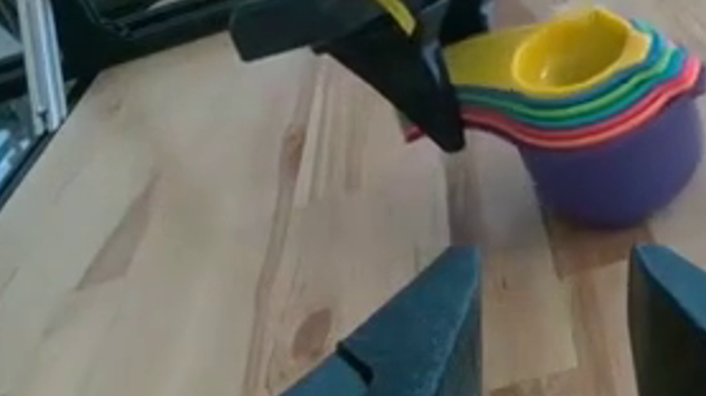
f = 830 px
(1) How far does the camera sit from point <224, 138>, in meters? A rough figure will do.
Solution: 0.58
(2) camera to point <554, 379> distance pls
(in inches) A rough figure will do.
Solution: 12
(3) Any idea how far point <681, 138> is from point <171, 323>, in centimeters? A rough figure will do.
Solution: 26
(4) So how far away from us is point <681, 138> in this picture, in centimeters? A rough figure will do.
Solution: 33
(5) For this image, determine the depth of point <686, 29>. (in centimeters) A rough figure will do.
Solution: 47
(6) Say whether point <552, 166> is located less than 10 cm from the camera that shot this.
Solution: No
